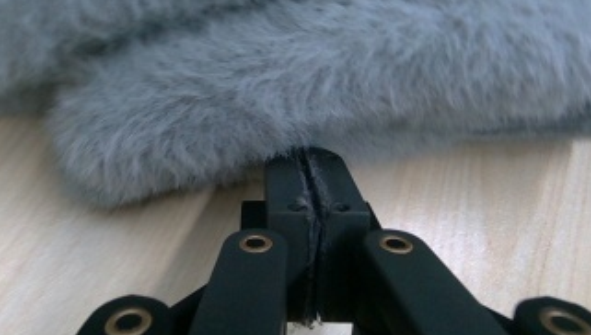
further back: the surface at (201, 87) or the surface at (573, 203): The surface at (573, 203).
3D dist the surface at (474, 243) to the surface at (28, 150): 135 mm.
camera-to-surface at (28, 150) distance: 107 mm.
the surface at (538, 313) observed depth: 61 mm.
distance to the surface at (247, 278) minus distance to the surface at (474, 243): -66 mm.
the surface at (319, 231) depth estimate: 79 mm.
